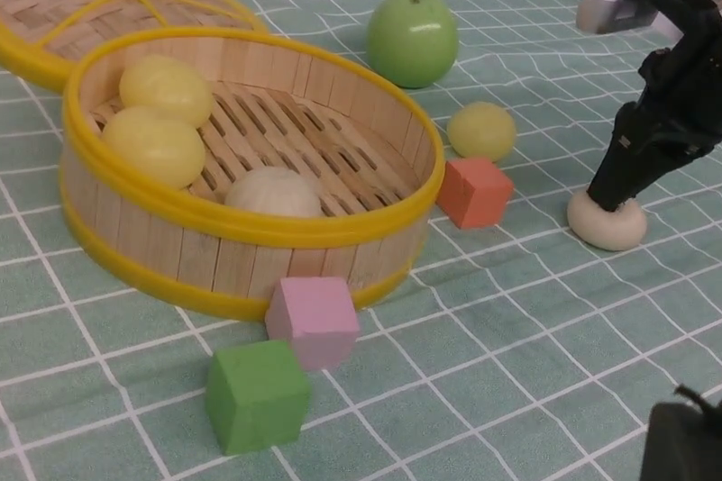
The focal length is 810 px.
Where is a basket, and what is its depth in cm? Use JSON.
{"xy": [314, 116], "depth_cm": 56.0}
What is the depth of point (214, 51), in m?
0.545
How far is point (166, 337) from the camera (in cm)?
40.1
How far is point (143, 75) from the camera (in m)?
0.480
